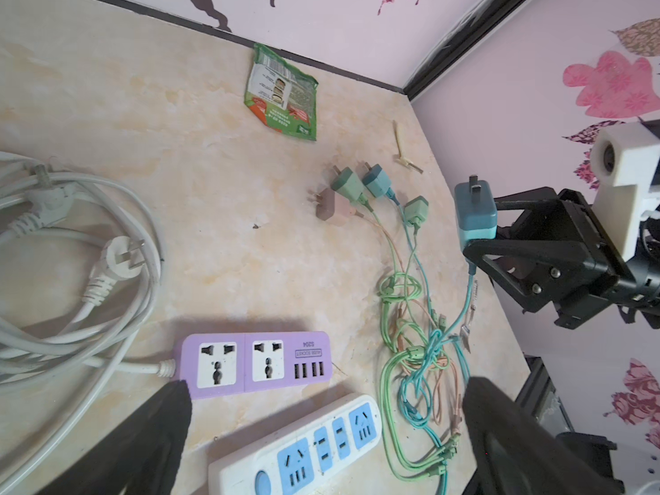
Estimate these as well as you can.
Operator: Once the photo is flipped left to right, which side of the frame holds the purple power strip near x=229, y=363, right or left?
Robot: Right.
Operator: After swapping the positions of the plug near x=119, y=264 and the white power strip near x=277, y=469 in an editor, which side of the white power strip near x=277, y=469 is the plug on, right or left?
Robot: Right.
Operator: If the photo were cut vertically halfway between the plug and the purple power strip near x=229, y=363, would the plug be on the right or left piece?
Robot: Left.
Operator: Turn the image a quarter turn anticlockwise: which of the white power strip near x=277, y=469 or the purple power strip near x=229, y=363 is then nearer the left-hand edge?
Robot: The purple power strip.
